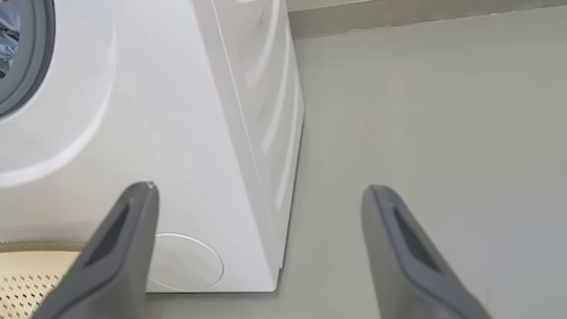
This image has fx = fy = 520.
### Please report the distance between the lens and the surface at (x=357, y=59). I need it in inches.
roughly 42.5 inches

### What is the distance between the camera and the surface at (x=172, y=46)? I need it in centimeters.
roughly 42.4 centimeters

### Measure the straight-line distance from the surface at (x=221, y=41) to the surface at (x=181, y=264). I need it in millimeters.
roughly 276 millimeters

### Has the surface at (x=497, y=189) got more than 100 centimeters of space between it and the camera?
no

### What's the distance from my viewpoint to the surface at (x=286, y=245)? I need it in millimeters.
roughly 702 millimeters

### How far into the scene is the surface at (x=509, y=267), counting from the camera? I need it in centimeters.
roughly 61.4 centimeters

